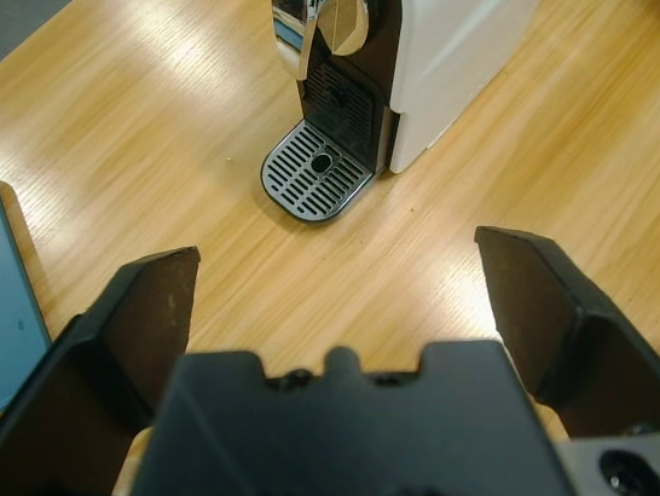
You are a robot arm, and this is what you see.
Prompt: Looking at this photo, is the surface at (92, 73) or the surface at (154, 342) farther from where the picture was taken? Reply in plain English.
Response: Between the surface at (92, 73) and the surface at (154, 342), the more distant from the lens is the surface at (92, 73).

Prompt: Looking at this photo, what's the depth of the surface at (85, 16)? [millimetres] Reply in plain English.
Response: In this image, the depth of the surface at (85, 16) is roughly 412mm.

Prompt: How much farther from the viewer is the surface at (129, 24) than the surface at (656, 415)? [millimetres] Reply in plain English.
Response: The depth of the surface at (129, 24) exceeds that of the surface at (656, 415) by 348mm.

